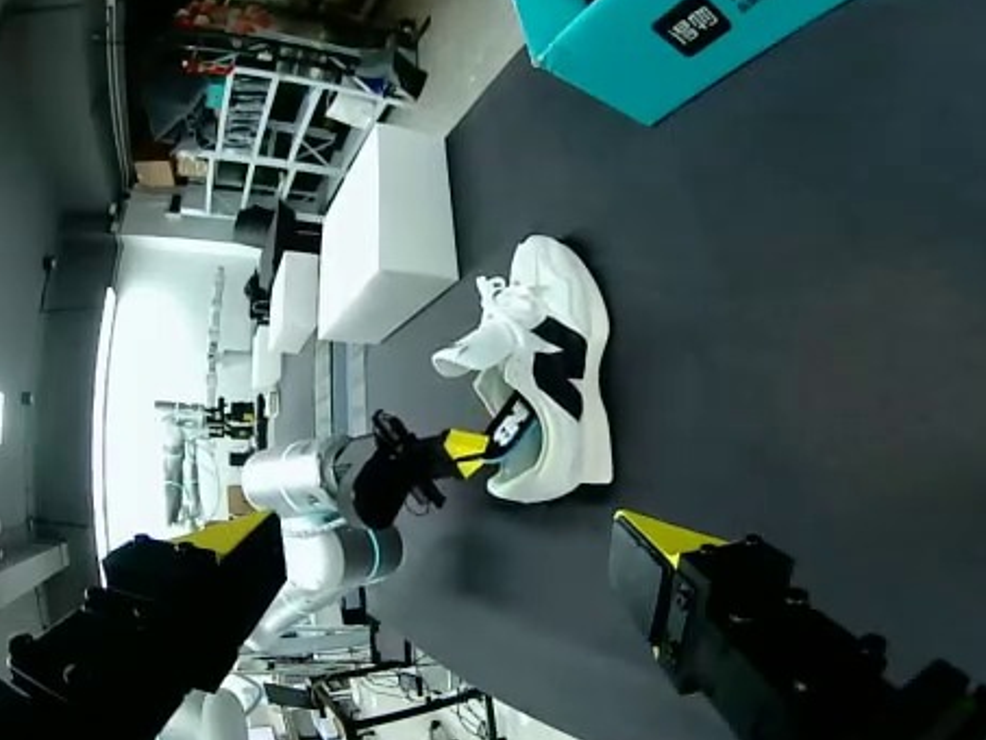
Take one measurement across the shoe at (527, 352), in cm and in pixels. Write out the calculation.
Physical size ≈ 23.3 cm
Opposite edges: (495, 279), (585, 482)
Size in pixels = √((585 − 495)² + (482 − 279)²) = 222 px
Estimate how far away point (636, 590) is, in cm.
8.8
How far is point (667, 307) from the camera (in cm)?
38.9
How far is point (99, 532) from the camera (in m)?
3.41
